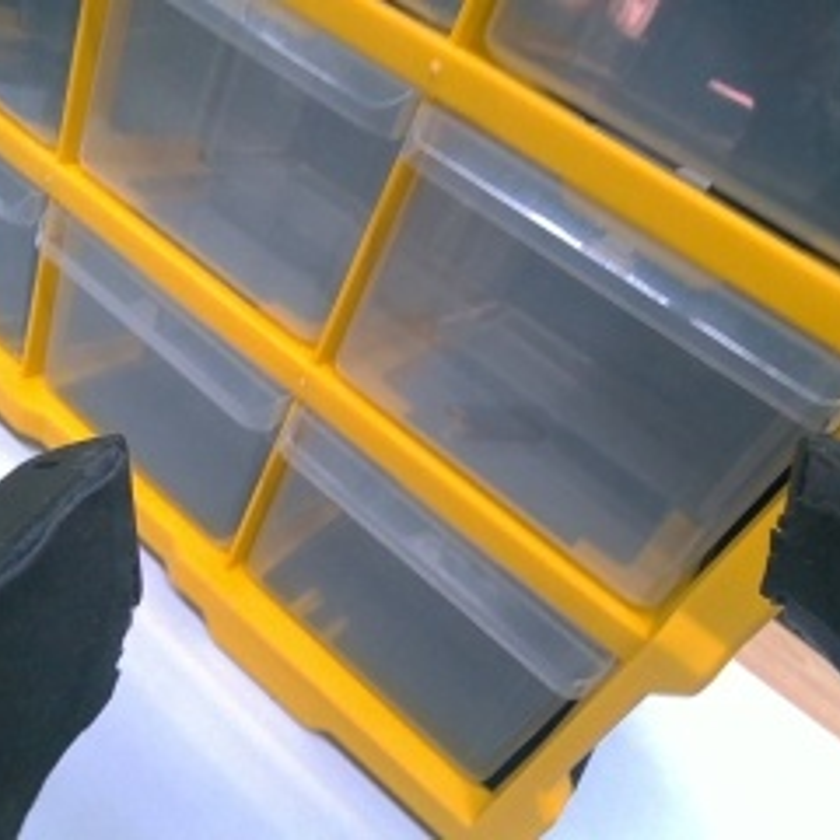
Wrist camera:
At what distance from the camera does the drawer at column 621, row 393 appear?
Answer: 0.181 metres or so.
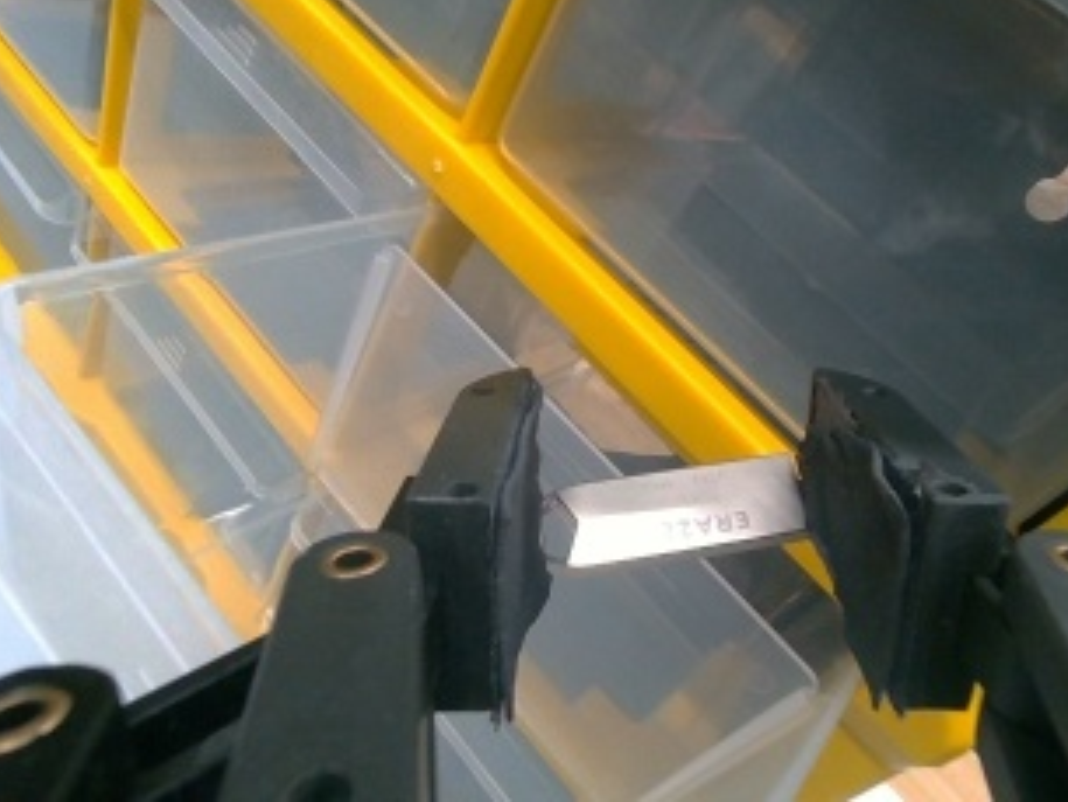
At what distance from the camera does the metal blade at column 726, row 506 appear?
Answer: 0.091 metres or so.
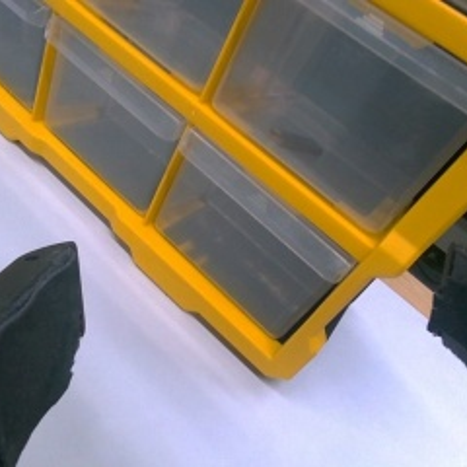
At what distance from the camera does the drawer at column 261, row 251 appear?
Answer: 0.244 metres or so.
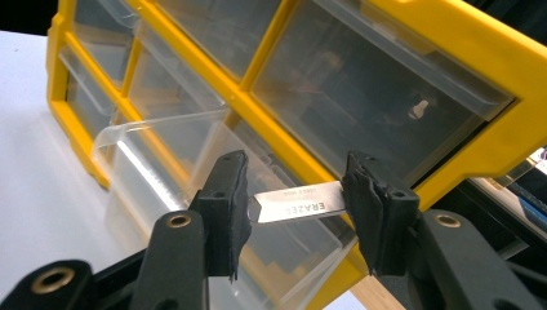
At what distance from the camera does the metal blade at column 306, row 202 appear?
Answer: 0.091 metres or so.
